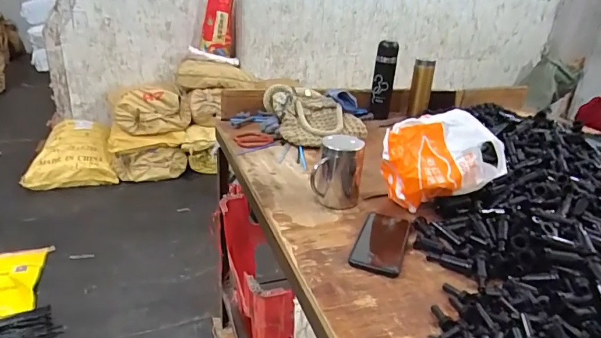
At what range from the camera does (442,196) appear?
0.745m

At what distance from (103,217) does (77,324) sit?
2.276 ft

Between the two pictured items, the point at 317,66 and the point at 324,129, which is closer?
the point at 324,129

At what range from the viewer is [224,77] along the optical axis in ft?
7.200

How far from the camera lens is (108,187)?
7.080 ft

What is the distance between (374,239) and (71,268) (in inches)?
54.16

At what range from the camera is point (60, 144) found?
2.211m

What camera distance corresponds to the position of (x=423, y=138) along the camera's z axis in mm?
714

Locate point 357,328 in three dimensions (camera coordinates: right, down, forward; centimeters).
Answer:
(6.8, 19.0, 49.2)

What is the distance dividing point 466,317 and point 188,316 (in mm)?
1148

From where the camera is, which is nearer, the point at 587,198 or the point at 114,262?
the point at 587,198

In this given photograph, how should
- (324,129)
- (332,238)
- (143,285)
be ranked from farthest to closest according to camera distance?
(143,285)
(324,129)
(332,238)

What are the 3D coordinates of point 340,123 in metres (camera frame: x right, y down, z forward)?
(0.099, -0.113, 1.025)

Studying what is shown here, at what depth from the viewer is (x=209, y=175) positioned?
234.9 centimetres

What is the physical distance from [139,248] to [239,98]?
3.160 ft

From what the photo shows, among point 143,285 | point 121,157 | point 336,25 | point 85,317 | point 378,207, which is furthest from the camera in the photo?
point 336,25

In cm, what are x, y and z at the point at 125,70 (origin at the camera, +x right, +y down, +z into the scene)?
(-106.9, -60.0, 252.4)

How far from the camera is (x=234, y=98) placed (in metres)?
1.130

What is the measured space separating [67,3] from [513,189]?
2.309m

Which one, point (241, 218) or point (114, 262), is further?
point (114, 262)

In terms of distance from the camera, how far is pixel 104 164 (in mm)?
2163

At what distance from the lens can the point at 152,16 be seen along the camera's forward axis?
2.570 metres

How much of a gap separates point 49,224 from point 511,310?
2.100m
